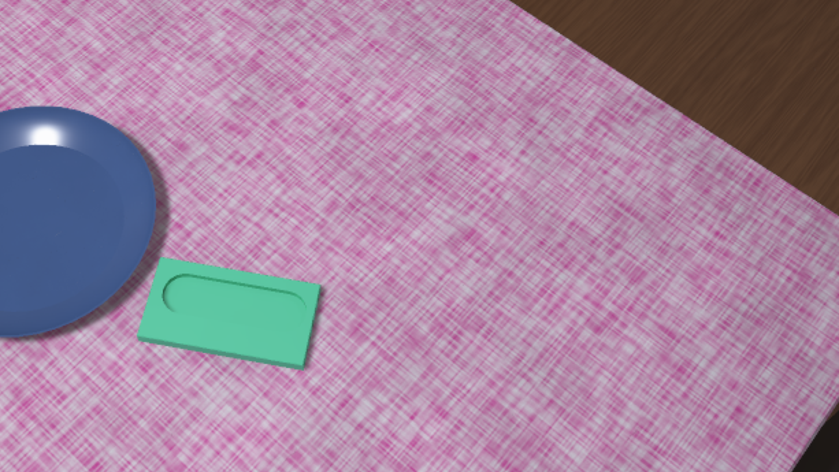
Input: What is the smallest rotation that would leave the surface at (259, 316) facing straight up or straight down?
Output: 0°
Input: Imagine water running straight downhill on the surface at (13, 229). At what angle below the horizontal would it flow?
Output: 0°
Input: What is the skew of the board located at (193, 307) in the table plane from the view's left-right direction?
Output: 9°
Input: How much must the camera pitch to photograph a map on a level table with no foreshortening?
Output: 27°
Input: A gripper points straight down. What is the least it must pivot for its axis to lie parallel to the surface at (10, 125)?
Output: 58°
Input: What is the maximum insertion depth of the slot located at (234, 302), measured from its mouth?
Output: 0.005 m
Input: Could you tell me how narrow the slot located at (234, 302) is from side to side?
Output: 0.029 m
